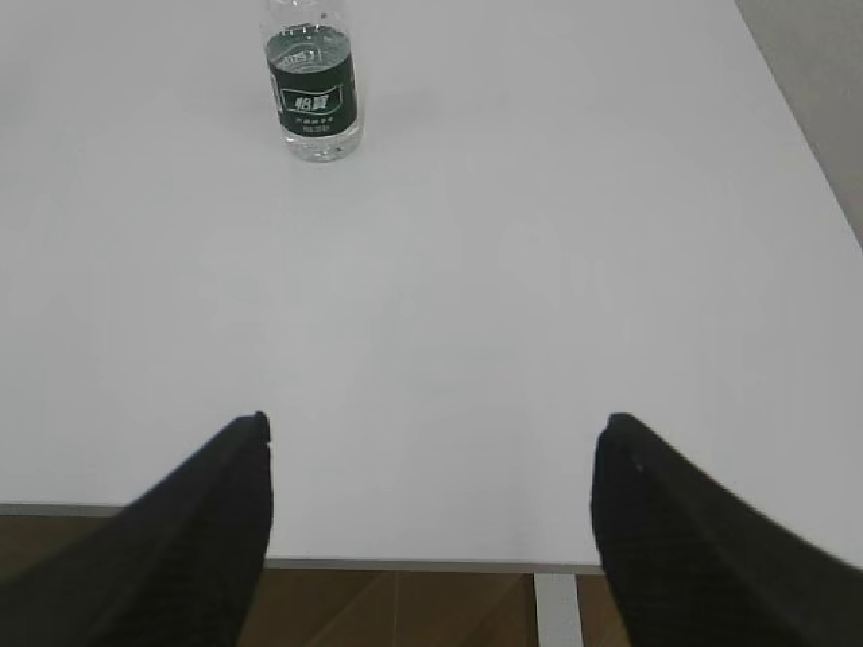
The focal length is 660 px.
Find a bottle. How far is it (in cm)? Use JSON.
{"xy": [313, 88], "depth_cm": 46.3}
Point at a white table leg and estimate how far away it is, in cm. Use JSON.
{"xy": [556, 611], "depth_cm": 103.2}
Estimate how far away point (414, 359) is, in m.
0.403
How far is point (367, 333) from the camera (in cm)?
41.5
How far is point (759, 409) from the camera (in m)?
0.385
